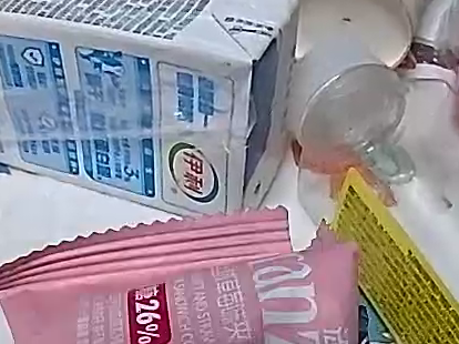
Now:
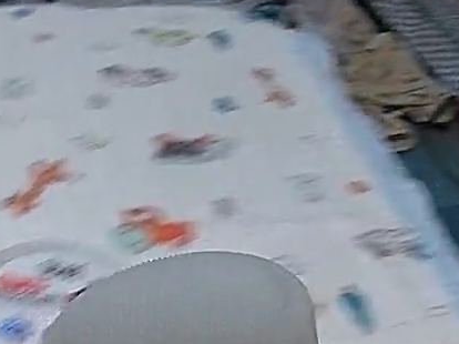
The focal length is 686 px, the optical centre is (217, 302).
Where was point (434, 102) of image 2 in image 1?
out of view
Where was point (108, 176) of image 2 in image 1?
out of view
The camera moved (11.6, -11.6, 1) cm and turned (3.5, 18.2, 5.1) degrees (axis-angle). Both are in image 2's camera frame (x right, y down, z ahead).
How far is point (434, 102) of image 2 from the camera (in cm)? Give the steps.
Match in image 1: out of view, so can't triangulate
Depth ≈ 110.5 cm
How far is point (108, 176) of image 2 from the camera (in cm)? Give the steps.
Match in image 1: out of view, so can't triangulate
Depth ≈ 39.2 cm
